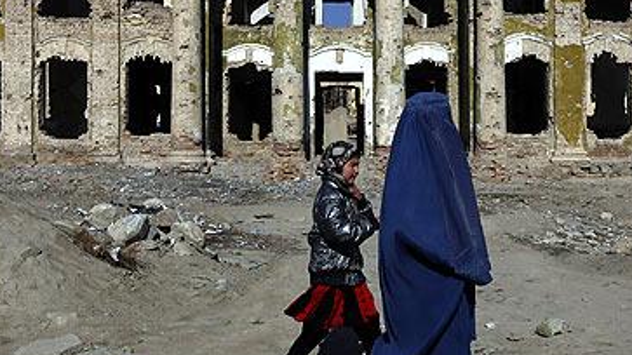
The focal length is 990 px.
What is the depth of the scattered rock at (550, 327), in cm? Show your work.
Endpoints: (535, 328), (566, 328)
Real size ~ 26.0 cm
Apparent size = 566 - 535 = 31 px
Depth = focal length * real size / apparent size = 990 * 26.0 / 31 = 830.3 cm
